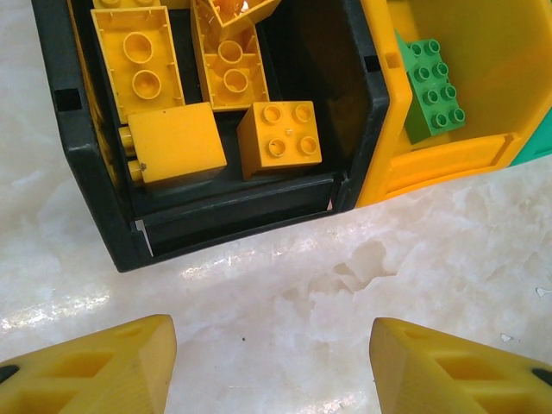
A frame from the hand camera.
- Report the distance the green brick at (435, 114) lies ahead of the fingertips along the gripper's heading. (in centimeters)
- 15.2 centimeters
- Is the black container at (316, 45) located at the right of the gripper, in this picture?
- Yes
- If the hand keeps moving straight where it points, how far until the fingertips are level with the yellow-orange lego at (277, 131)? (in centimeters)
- 9.4 centimeters
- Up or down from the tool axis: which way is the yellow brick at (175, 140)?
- Up
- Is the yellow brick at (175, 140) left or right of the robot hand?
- Left
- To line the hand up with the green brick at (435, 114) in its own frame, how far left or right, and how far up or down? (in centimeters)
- Right: 10.4 centimeters / up: 3.2 centimeters
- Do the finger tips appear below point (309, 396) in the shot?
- No
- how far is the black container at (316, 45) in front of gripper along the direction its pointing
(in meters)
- 0.110 meters
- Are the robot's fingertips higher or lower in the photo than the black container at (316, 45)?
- Lower
